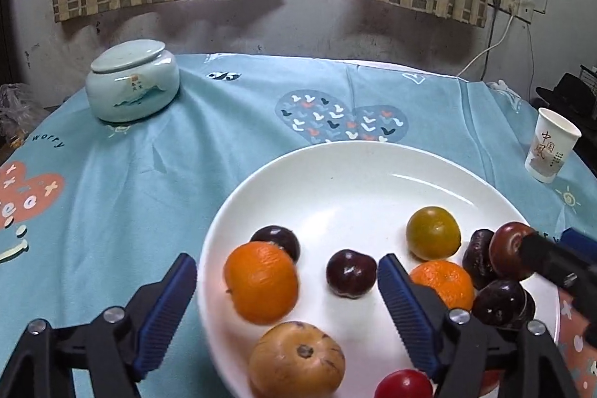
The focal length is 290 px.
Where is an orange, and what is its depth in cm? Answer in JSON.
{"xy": [262, 283], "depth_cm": 14.7}
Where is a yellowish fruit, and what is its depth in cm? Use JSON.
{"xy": [434, 233], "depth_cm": 17.7}
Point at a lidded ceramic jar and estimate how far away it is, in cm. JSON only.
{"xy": [132, 86], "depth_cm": 30.7}
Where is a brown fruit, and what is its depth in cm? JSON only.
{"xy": [295, 363], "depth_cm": 11.1}
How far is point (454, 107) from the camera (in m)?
0.401
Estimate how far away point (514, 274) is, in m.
0.131
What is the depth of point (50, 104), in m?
1.019
